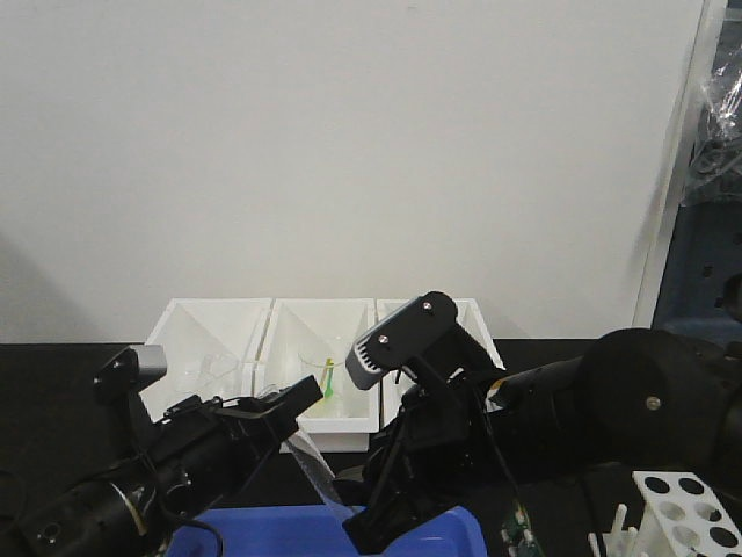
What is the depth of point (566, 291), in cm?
95.8
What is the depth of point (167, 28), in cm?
78.5
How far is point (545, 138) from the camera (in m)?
0.855
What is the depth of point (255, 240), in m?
0.906
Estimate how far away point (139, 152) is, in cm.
85.5
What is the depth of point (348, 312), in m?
0.887
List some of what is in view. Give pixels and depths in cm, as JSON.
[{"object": "glass beakers in left bin", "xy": [222, 363], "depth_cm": 89.9}, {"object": "plastic bag of pegs", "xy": [711, 176], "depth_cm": 78.0}]
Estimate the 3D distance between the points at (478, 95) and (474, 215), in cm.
17.9
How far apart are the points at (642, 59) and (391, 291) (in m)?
0.504
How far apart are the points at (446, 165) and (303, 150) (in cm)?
21.7
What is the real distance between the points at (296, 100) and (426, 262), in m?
0.322
